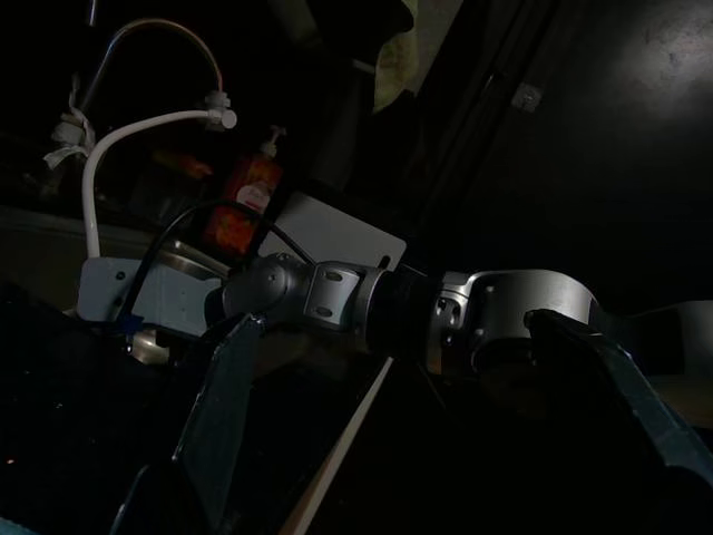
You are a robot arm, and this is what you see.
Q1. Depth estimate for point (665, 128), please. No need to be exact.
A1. 93 centimetres.

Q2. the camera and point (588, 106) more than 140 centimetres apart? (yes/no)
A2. No.

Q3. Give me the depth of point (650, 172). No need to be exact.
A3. 93 centimetres.

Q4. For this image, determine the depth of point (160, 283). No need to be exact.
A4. 33 centimetres.

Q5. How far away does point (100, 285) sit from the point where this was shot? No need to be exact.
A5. 31 centimetres.

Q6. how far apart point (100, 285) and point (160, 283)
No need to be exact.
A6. 4 centimetres.

